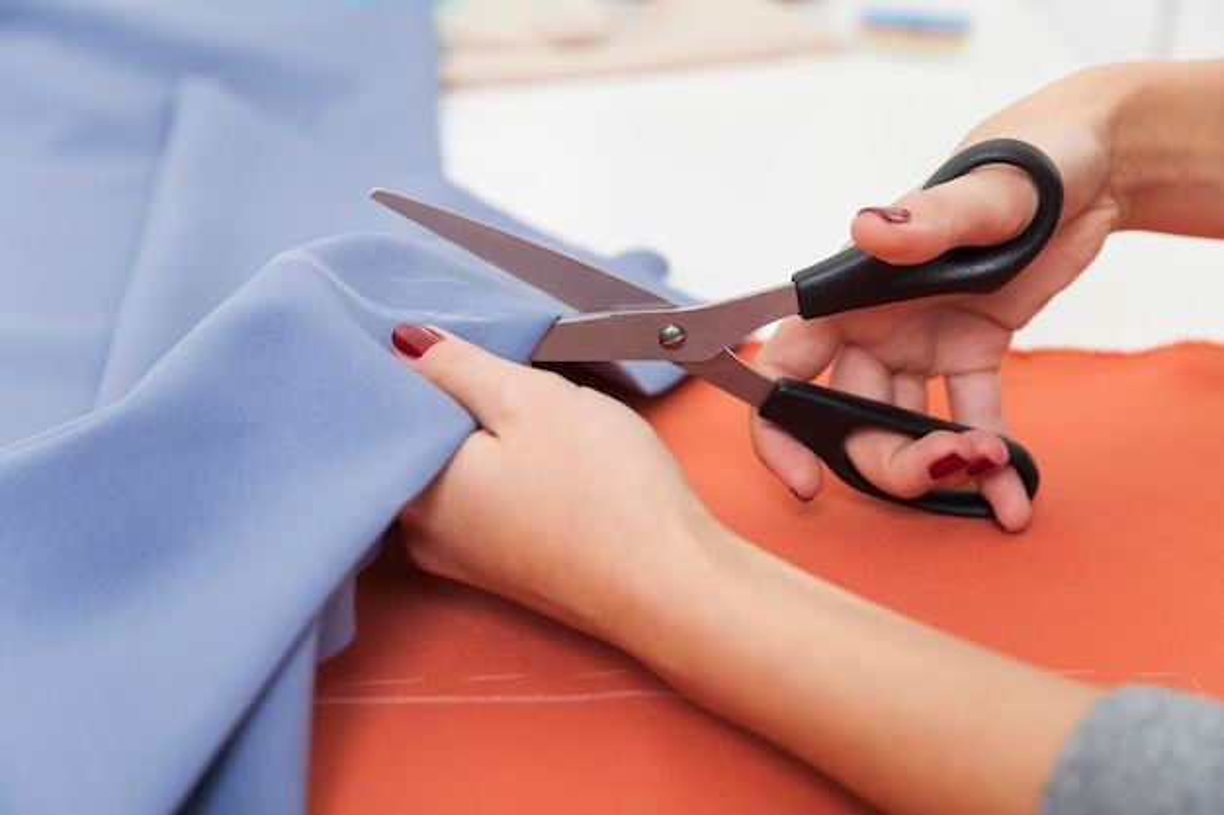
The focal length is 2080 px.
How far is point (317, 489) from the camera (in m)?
0.583
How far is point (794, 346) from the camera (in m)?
0.710
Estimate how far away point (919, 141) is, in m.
0.914
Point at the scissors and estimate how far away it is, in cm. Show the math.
Location: (734, 321)
Opposite edges: (376, 198), (1015, 274)
Span in the image = √((1015 − 376)² + (274 − 198)²) = 644 px
Physical span ≈ 20.3 cm
Distance from the camera = focal length × physical span / span in the image = 2080 × 20.3 / 644 = 65.6 cm
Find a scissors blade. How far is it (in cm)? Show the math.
Location: (526, 258)
Opposite edges: (370, 192), (675, 305)
Span in the image = √((675 − 370)² + (305 − 192)²) = 325 px
Physical span ≈ 10.4 cm
Distance from the camera = focal length × physical span / span in the image = 2080 × 10.4 / 325 = 66.6 cm
